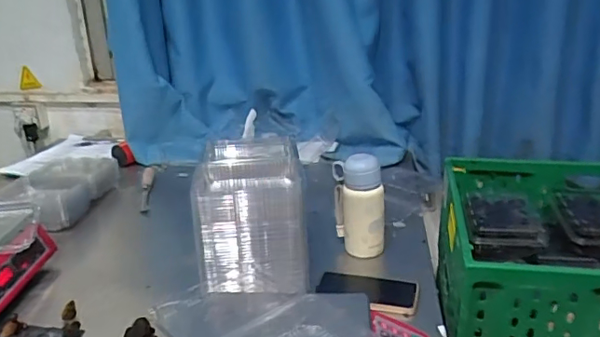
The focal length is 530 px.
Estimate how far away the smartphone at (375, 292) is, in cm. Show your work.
Opposite edges: (316, 286), (417, 302)
True span parallel to the image plane ≈ 16.8 cm
Span in the image = √((417 − 316)² + (302 − 286)²) = 102 px
Distance = focal length × true span ÷ span in the image = 530 × 16.8 ÷ 102 = 87.3 cm
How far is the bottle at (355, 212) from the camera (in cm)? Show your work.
Opposite edges: (355, 153), (363, 258)
True span parallel to the image plane ≈ 19.3 cm
Span in the image = √((363 − 355)² + (258 − 153)²) = 105 px
Distance = focal length × true span ÷ span in the image = 530 × 19.3 ÷ 105 = 97.4 cm
